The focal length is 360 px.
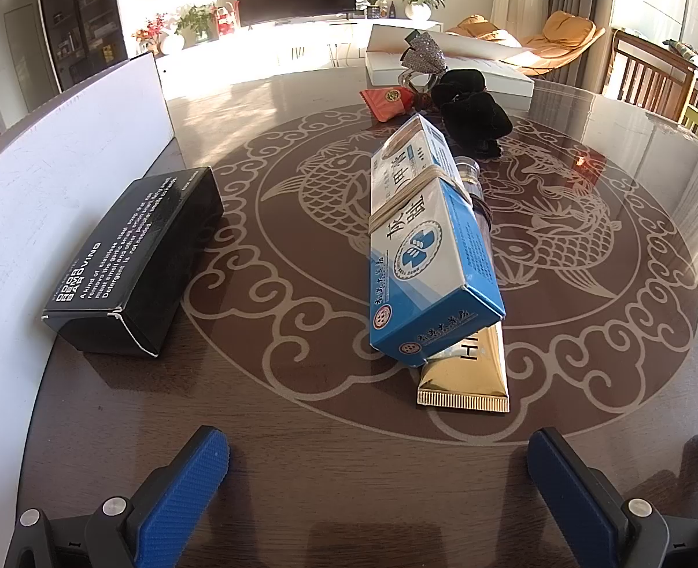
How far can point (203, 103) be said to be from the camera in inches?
15.87

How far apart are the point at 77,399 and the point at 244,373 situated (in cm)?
9.0

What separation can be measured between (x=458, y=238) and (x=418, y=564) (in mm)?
102

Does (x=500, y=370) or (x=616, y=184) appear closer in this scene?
(x=500, y=370)

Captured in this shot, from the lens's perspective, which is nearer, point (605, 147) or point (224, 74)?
point (605, 147)

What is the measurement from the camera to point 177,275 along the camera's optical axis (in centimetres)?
15.2

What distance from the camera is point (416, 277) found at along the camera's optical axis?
0.112m

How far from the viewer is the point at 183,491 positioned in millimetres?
74

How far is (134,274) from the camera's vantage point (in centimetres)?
12.4

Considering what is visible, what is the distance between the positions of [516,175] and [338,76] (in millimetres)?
314

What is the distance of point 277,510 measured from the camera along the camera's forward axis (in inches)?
3.72

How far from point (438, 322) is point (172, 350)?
0.112 m

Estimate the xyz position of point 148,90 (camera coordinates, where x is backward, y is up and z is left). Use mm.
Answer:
(-255, 184, 186)

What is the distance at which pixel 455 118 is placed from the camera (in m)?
0.225

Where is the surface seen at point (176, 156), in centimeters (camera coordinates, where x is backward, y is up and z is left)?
(-28.3, 11.9, 15.7)

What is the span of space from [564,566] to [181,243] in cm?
20.2

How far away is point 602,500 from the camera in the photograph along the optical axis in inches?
2.17

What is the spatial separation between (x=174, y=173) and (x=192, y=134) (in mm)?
180

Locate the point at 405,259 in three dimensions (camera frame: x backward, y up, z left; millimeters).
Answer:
(-122, 9, -19)

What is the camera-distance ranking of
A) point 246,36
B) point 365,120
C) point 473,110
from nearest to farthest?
point 473,110, point 365,120, point 246,36

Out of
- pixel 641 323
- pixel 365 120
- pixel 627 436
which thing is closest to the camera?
pixel 627 436

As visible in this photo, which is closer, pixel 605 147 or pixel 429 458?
pixel 429 458

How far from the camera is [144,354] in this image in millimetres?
130
